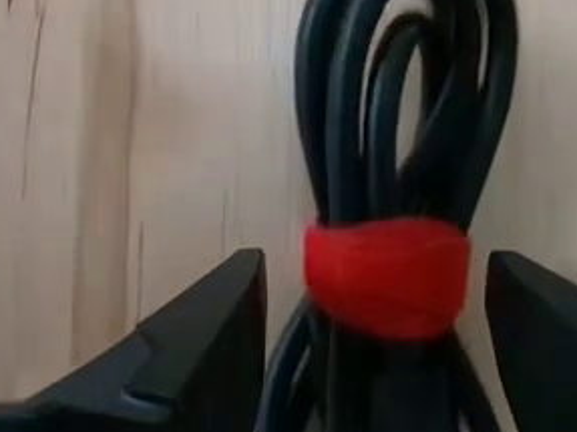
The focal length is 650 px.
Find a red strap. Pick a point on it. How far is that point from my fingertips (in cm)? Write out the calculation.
Where the fingertips would meet: pixel (395, 283), depth ≈ 11.0 cm
Red strap: pixel (385, 266), depth ≈ 9.2 cm
Forward = object depth - fingertip depth = 9.2 - 11.0 = -1.8 cm
Right of the fingertips ≈ -0.3 cm
Down from the fingertips ≈ -0.5 cm
Straight-line distance = √(forward² + right² + down²) = √((-1.8)² + (-0.3)² + (-0.5)²) = 1.9 cm
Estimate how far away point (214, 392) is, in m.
0.073
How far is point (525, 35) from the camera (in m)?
0.140
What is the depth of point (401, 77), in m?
0.103
